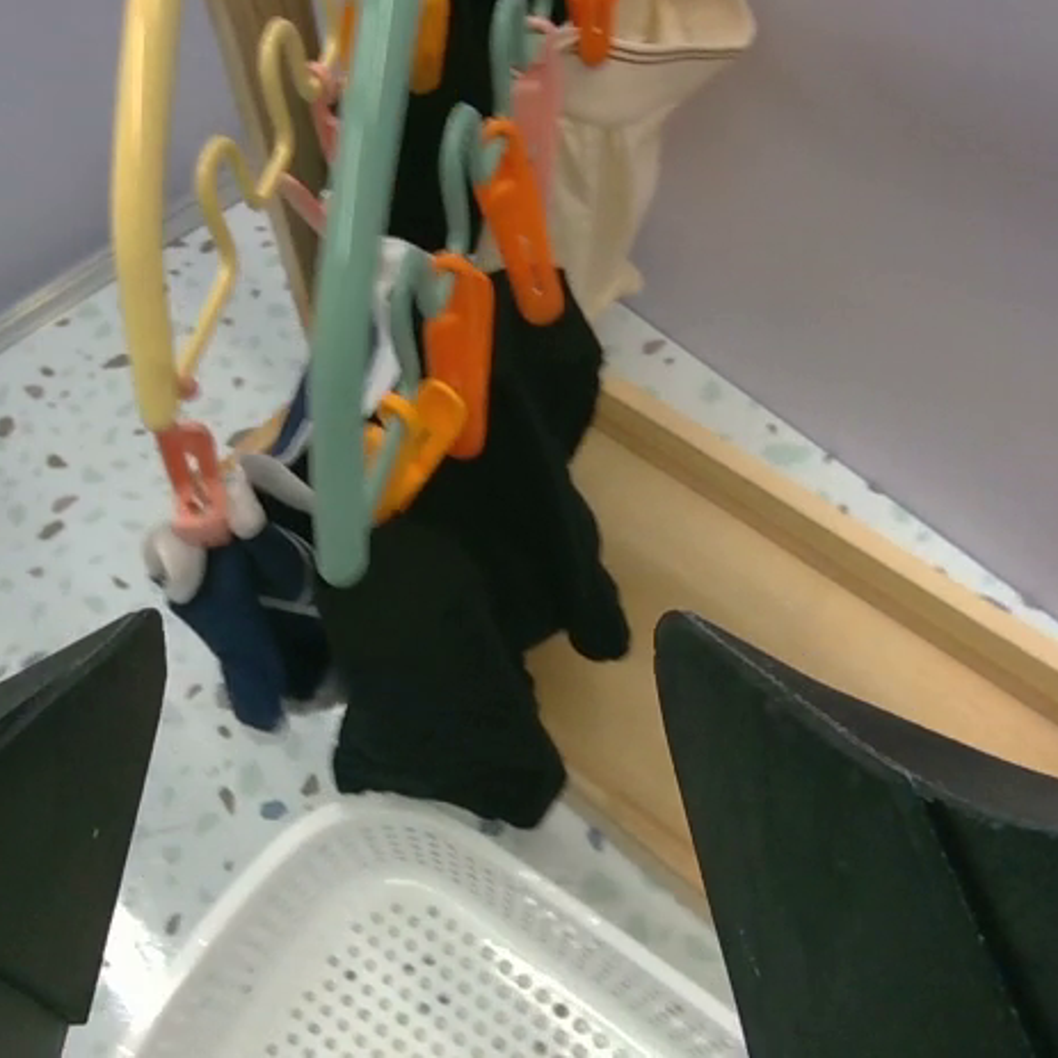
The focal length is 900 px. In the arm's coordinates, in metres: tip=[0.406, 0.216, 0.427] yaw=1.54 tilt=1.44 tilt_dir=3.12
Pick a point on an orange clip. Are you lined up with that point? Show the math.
Orange clip: at (458, 337)
Going straight down, the gripper lands at: (469, 948)
Gap right in the image ≈ 0.009 m
Gap up in the image ≈ 0.129 m
Image right, in the arm's axes = (cos(yaw), sin(yaw)) = (cos(1.54), sin(1.54)) = (0.031, 1.000)
Image up, in the arm's axes = (-sin(yaw), cos(yaw)) = (-1.000, 0.031)
Move = gap right * image right + gap up * image up = 0.009 * (0.031, 1.000) + 0.129 * (-1.000, 0.031) = (-0.129, 0.013) m
New position = tip + move = (0.406, 0.216) + (-0.129, 0.013) = (0.277, 0.229) m
Distance to move = sqrt((-0.129)^2 + 0.013^2) = 0.130 m
Lined up (within 0.02 m)? 0.130 >= 0.02, so no
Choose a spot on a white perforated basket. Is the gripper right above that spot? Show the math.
White perforated basket: at (382, 933)
Going straight down, the gripper lands at: (469, 948)
Gap right in the image ≈ -0.048 m
Gap up in the image ≈ 0.009 m
Image right, in the arm's axes = (cos(yaw), sin(yaw)) = (cos(1.54), sin(1.54)) = (0.031, 1.000)
Image up, in the arm's axes = (-sin(yaw), cos(yaw)) = (-1.000, 0.031)
Move = gap right * image right + gap up * image up = -0.048 * (0.031, 1.000) + 0.009 * (-1.000, 0.031) = (-0.010, -0.048) m
New position = tip + move = (0.406, 0.216) + (-0.010, -0.048) = (0.396, 0.168) m
Distance to move = sqrt((-0.010)^2 + (-0.048)^2) = 0.049 m
Lined up (within 0.02 m)? 0.049 >= 0.02, so no
